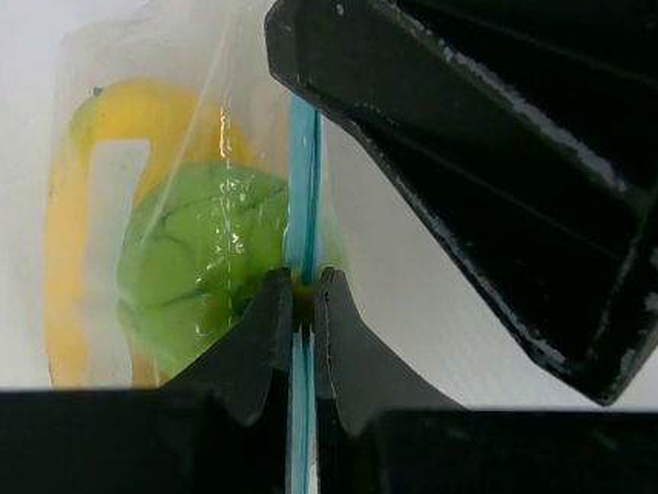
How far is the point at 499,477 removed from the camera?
3.2 centimetres

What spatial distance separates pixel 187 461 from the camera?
35 mm

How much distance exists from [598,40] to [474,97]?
18 millimetres

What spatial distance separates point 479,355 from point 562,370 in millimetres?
215

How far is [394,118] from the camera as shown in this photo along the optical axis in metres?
0.091

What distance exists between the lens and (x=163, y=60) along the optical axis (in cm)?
28.5

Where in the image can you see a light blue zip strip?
(304,148)

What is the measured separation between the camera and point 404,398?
0.115 ft

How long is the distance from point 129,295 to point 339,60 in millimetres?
98

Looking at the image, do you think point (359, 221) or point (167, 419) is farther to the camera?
point (359, 221)

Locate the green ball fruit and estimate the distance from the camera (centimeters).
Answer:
(198, 256), 15.1 centimeters

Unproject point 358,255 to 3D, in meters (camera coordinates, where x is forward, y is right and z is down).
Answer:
(0.288, 0.014, 0.004)

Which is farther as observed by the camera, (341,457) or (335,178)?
(335,178)

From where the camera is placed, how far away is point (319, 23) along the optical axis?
94 mm

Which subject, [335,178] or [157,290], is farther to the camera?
[335,178]

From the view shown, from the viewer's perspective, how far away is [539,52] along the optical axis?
66 mm

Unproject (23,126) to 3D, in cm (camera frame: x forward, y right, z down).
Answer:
(28.8, -15.2, -6.0)

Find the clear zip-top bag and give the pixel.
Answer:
(194, 71)

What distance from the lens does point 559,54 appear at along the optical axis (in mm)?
64

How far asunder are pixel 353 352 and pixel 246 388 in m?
0.021
